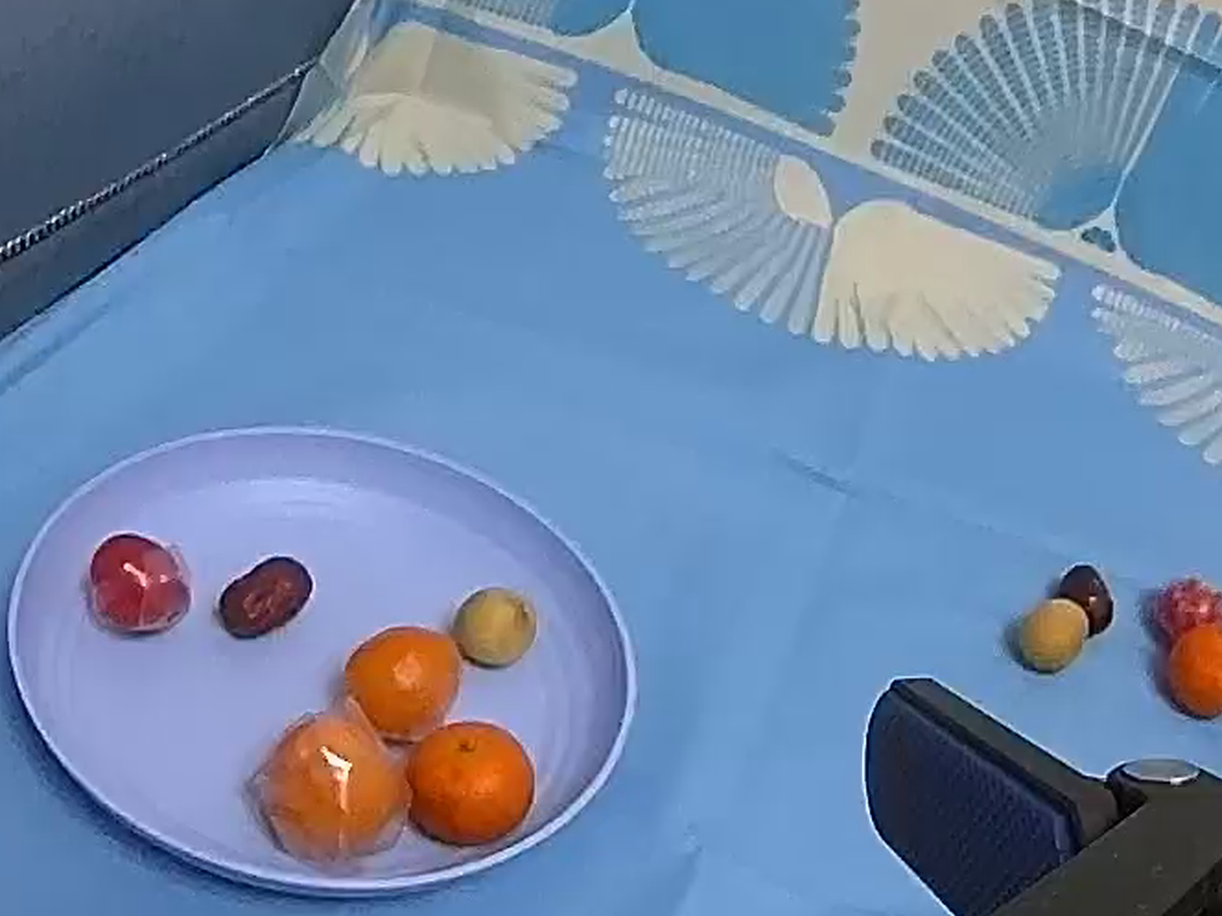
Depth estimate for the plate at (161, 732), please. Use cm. 41.3 centimeters
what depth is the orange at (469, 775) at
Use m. 0.388 meters
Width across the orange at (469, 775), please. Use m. 0.036 meters
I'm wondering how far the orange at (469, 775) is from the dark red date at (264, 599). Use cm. 9.9 centimeters
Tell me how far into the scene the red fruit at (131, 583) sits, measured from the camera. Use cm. 43.2 centimeters
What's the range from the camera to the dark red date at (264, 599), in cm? 44.9 centimeters
